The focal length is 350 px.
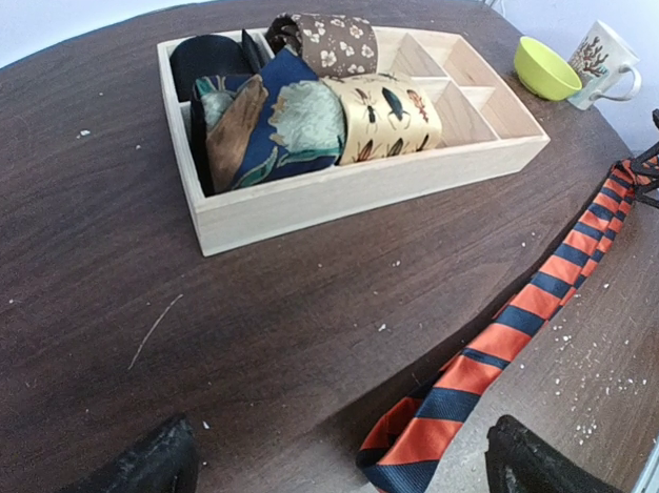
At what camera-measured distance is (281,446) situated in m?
0.17

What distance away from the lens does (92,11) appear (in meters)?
0.28

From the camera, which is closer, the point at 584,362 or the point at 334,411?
the point at 334,411

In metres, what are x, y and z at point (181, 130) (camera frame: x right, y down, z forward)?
(-0.085, -0.067, 0.184)

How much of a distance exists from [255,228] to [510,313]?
0.18m

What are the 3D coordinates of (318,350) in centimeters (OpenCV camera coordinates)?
(-0.7, 6.1, 20.3)

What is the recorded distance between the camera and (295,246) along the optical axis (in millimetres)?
229

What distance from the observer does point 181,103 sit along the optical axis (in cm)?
19.4

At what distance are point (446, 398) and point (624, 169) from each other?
474 mm

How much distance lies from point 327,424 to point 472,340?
11.6 cm

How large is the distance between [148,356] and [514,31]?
767 mm

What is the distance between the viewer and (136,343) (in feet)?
0.58

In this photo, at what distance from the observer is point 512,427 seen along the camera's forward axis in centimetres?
7.9

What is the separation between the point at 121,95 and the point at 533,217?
0.39m

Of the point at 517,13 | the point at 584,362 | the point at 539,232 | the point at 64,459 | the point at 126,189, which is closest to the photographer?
the point at 64,459

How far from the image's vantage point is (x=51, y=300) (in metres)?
0.17

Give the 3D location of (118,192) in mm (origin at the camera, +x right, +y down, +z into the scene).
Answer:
(-147, -38, 216)

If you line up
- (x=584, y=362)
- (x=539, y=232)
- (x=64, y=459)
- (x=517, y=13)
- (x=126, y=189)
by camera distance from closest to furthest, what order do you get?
(x=64, y=459)
(x=126, y=189)
(x=584, y=362)
(x=539, y=232)
(x=517, y=13)

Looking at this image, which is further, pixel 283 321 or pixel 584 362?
pixel 584 362

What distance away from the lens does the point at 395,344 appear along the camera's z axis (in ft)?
0.70

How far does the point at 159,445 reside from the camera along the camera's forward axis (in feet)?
0.24

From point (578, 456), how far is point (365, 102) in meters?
0.31

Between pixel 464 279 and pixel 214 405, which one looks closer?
pixel 214 405
